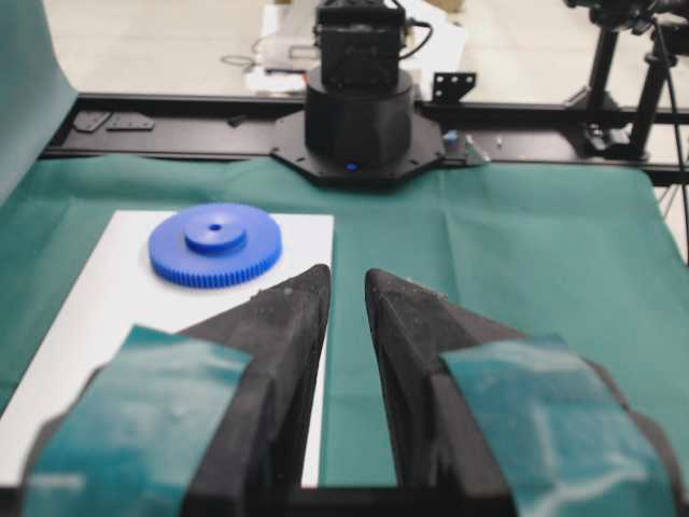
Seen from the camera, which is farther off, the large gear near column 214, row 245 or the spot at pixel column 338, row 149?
the spot at pixel column 338, row 149

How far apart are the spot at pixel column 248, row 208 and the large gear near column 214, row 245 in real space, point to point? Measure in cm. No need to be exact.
approximately 10 cm

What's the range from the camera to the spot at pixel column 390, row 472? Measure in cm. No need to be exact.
approximately 48 cm

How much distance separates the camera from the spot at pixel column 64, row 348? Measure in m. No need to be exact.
approximately 0.58 m

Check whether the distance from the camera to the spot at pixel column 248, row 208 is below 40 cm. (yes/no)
no

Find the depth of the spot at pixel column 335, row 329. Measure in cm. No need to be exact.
approximately 61 cm

